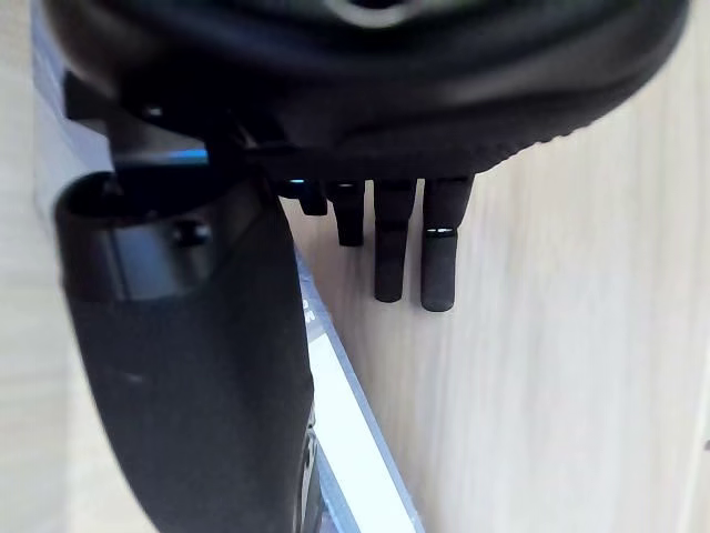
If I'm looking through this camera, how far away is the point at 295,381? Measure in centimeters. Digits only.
6.9
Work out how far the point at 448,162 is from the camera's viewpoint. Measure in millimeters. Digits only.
68
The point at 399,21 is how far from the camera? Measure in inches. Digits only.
1.6
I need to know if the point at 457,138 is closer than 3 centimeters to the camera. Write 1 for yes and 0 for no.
0
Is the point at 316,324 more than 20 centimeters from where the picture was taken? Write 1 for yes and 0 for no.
0
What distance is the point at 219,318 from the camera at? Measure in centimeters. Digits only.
5.1
